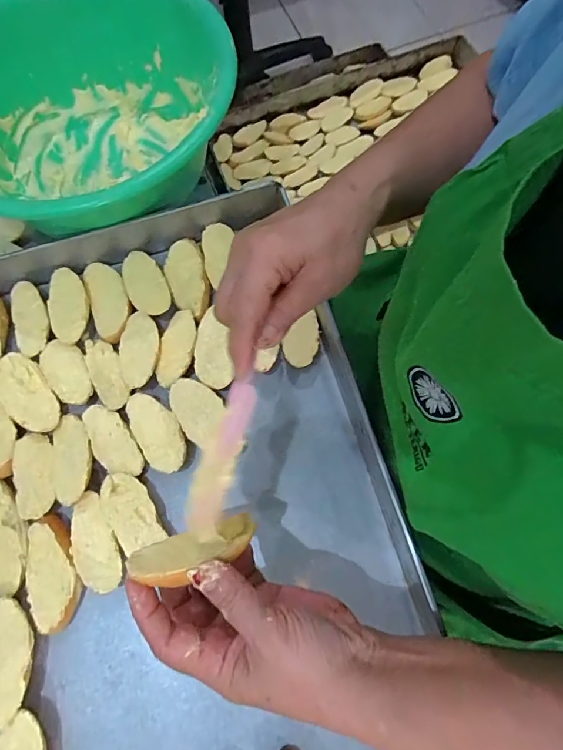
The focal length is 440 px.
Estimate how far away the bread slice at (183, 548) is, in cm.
26.8
